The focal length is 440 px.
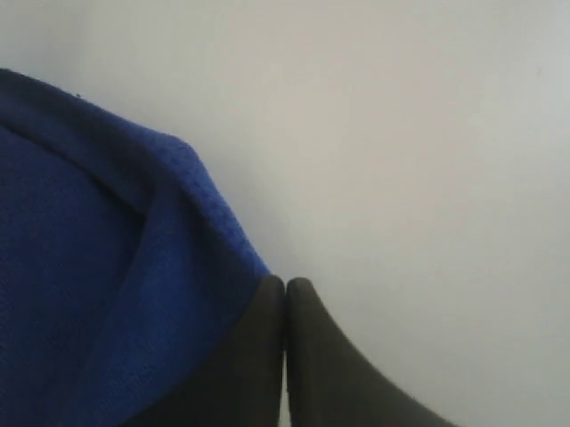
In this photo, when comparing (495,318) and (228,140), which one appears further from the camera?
(228,140)

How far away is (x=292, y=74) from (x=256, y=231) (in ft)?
0.21

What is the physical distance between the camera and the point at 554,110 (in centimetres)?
15.1

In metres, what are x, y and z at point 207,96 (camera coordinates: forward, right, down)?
(0.178, -0.031, -0.040)

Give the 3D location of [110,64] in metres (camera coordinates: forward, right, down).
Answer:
(0.192, -0.075, -0.056)

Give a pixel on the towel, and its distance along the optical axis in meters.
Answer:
(99,294), 0.143 meters

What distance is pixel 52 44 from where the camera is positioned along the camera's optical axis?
202 millimetres

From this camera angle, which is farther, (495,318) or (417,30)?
(417,30)

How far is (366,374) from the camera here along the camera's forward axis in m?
0.07

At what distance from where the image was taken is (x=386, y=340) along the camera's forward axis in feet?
0.45

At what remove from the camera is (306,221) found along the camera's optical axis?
0.503 feet

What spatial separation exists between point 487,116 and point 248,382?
129 mm

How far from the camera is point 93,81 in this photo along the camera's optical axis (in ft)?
0.62

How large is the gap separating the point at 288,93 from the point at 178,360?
0.10 metres

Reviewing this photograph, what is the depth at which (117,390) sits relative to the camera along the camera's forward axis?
4.89 inches

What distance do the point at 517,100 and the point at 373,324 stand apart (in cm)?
9.3

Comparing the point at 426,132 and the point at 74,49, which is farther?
the point at 74,49

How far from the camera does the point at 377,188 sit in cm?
15.3
